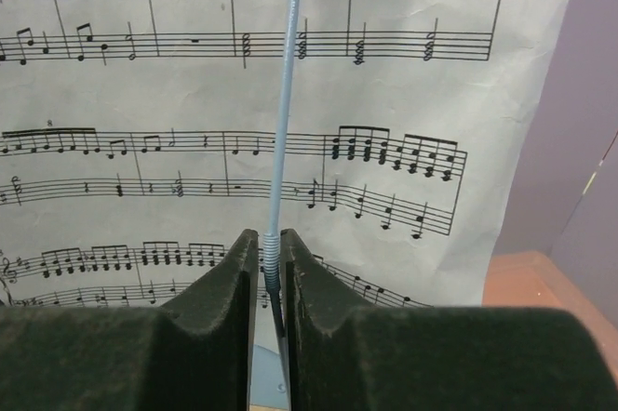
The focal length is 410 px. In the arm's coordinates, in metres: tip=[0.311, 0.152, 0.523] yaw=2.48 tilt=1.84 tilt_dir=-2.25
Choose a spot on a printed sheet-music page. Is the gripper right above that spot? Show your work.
Printed sheet-music page: pixel (77, 81)
Where the gripper would land: (268, 235)
Offset right in the picture ≈ -0.060 m
Offset up in the picture ≈ 0.020 m
Picture right, in the arm's axes = (cos(yaw), sin(yaw)) = (cos(2.48), sin(2.48)) = (-0.789, 0.614)
Picture up, in the arm's axes = (-sin(yaw), cos(yaw)) = (-0.614, -0.789)
Move = offset right × picture right + offset up × picture up = -0.060 × (-0.789, 0.614) + 0.020 × (-0.614, -0.789) = (0.035, -0.053) m
Target = tip + move = (0.311, 0.152) + (0.035, -0.053) = (0.346, 0.099) m
Length of the move = √(0.035² + (-0.053)²) = 0.064 m
Lined up (within 0.02 m)? 0.064 ≥ 0.02, so no
